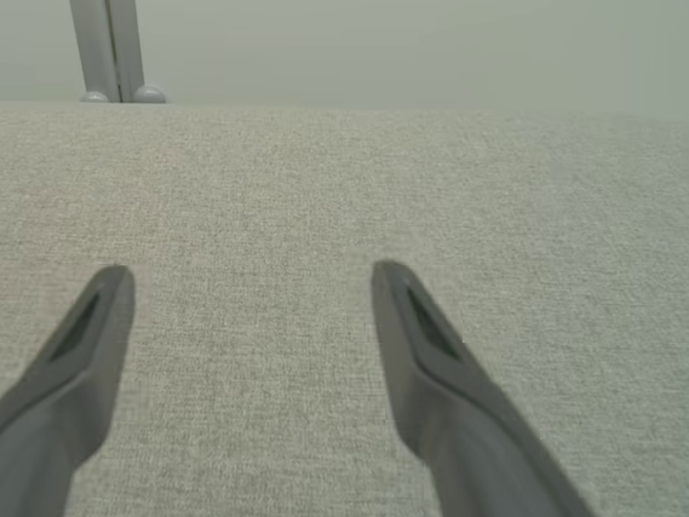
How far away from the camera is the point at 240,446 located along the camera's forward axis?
182 millimetres

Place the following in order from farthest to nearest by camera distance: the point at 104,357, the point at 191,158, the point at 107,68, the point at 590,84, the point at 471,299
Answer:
the point at 590,84, the point at 107,68, the point at 191,158, the point at 471,299, the point at 104,357

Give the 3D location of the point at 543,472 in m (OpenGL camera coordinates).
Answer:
(0.022, -0.024, -0.072)

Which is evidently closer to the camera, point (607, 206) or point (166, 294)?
point (166, 294)

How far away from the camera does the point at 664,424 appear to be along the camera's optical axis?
218mm

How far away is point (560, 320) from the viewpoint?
0.248 m

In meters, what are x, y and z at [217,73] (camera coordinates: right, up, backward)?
(-0.151, 0.221, -0.691)

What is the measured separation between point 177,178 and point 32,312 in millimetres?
111

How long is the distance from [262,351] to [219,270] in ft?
0.152

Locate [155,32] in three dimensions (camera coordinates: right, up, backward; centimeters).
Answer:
(-21.6, 26.2, -65.3)

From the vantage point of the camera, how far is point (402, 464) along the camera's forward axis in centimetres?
18.9

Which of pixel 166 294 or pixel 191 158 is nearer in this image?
pixel 166 294

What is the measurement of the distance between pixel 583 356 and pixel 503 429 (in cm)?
17.1

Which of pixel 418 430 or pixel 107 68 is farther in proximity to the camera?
pixel 107 68

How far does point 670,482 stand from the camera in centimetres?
20.1

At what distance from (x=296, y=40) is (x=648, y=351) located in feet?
1.782

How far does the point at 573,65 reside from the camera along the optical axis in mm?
731

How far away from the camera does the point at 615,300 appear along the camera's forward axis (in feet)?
0.863

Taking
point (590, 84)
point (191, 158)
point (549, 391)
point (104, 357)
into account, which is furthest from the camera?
point (590, 84)

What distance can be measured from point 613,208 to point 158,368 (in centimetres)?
23.6

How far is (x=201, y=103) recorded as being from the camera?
0.713 metres

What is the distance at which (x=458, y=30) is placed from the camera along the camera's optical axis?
689 mm

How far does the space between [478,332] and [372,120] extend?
0.198 meters
